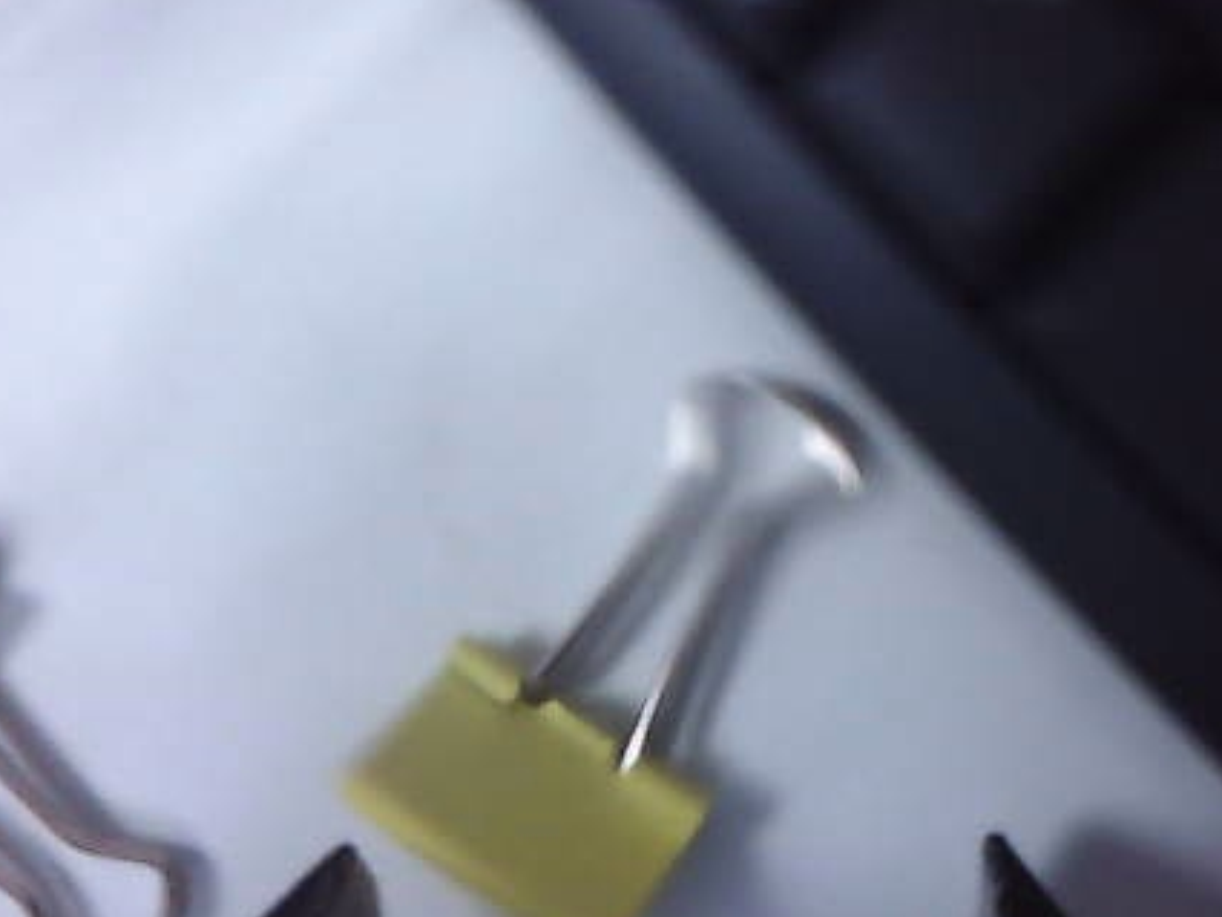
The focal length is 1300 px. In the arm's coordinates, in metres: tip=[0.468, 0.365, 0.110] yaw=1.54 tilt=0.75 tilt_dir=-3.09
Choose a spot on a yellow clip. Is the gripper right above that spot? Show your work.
Yellow clip: pixel (539, 800)
Going straight down, the gripper lands at: (713, 828)
Error right in the image ≈ -0.014 m
Error up in the image ≈ 0.003 m
Image right, in the arm's axes = (cos(yaw), sin(yaw)) = (cos(1.54), sin(1.54)) = (0.031, 1.000)
Image up, in the arm's axes = (-sin(yaw), cos(yaw)) = (-1.000, 0.031)
Move = error right × image right + error up × image up = -0.014 × (0.031, 1.000) + 0.003 × (-1.000, 0.031) = (-0.003, -0.014) m
Target = tip + move = (0.468, 0.365) + (-0.003, -0.014) = (0.465, 0.351) m
Distance to move = √((-0.003)² + (-0.014)²) = 0.014 m
Lined up (within 0.02 m)? 0.014 < 0.02, so yes
